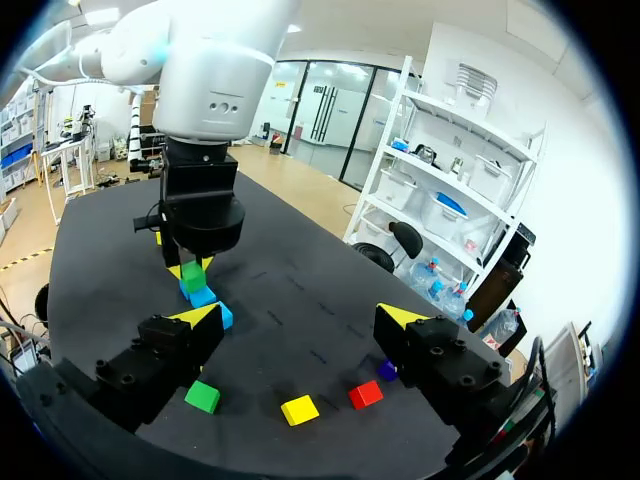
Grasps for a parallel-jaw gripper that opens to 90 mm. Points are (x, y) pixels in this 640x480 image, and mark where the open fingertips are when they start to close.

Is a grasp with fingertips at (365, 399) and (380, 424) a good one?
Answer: No

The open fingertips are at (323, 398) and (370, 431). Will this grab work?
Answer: No

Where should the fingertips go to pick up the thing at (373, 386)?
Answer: [[337, 383], [382, 413]]

